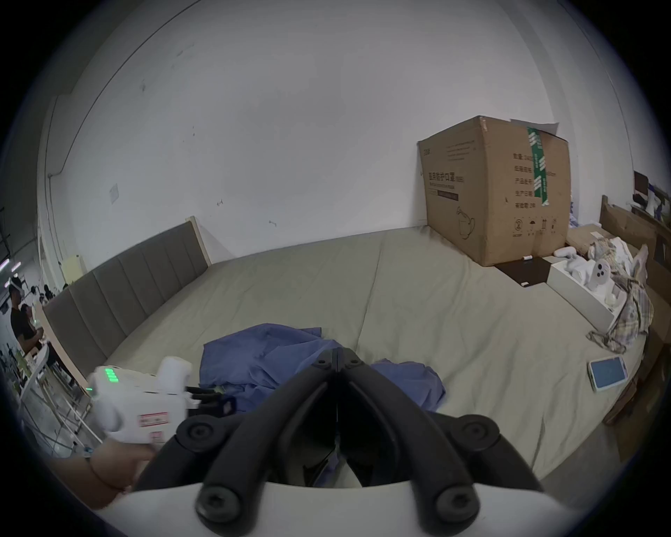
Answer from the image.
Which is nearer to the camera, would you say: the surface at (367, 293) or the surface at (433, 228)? The surface at (367, 293).
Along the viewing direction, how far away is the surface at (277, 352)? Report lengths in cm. 36 cm.
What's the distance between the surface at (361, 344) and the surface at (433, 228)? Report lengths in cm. 89 cm.
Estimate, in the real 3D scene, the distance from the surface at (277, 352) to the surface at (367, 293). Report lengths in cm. 31 cm.
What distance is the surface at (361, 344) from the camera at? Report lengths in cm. 39 cm.
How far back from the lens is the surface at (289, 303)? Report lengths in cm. 59 cm.
